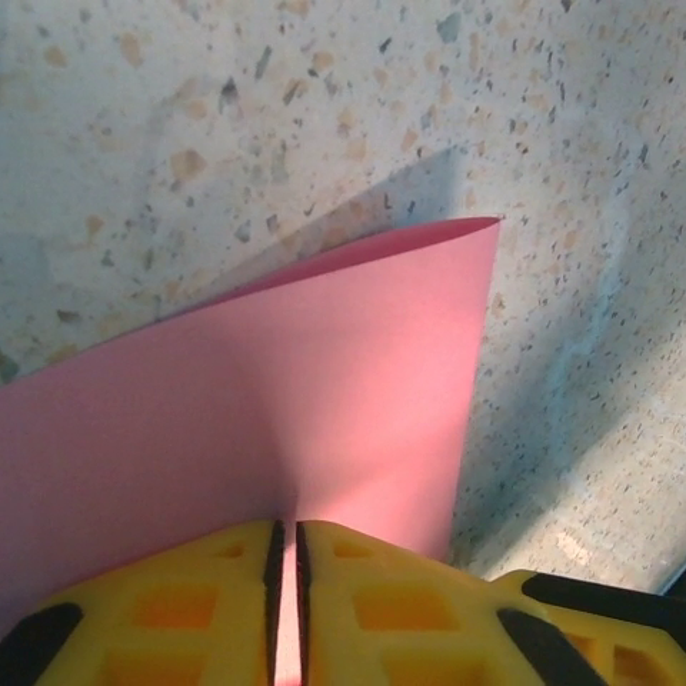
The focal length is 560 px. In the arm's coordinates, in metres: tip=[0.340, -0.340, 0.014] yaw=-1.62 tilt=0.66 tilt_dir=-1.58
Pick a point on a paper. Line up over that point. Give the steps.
Paper: pixel (252, 429)
Where the gripper would land: (287, 546)
Error right in the image ≈ -0.007 m
Error up in the image ≈ 0.028 m
Image right, in the arm's axes = (cos(yaw), sin(yaw)) = (cos(-1.62), sin(-1.62)) = (-0.049, -0.999)
Image up, in the arm's axes = (-sin(yaw), cos(yaw)) = (0.999, -0.049)
Move = error right · image right + error up · image up = -0.007 · (-0.049, -0.999) + 0.028 · (0.999, -0.049) = (0.028, 0.006) m
Target = tip + move = (0.340, -0.340) + (0.028, 0.006) = (0.368, -0.334) m
Distance to move = √(0.028² + 0.006²) = 0.029 m
Already lined up (within 0.02 m)? 0.029 ≥ 0.02, so no
